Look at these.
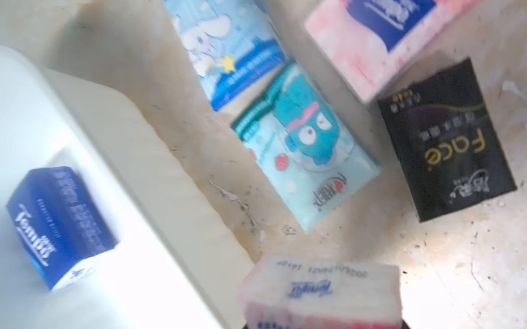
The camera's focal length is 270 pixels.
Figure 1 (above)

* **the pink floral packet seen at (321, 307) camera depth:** 64mm
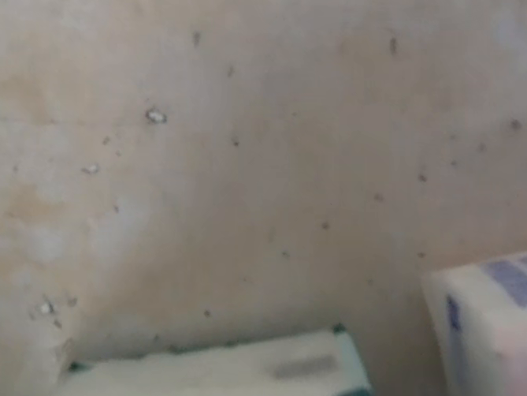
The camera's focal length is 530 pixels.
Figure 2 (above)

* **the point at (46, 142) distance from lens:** 91mm
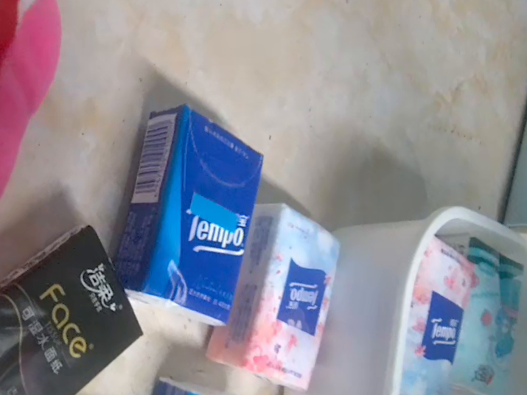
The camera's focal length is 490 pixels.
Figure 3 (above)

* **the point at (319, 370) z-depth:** 268mm
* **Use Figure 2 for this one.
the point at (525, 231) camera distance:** 102mm
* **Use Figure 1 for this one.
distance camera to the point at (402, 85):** 139mm
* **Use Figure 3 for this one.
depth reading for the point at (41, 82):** 119mm
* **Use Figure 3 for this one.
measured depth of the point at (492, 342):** 324mm
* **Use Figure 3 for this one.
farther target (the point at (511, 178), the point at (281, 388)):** The point at (511, 178)
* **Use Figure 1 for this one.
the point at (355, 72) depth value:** 126mm
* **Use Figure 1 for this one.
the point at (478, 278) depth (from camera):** 124mm
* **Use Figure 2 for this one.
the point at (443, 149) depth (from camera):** 97mm
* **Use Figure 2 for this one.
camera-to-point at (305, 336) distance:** 100mm
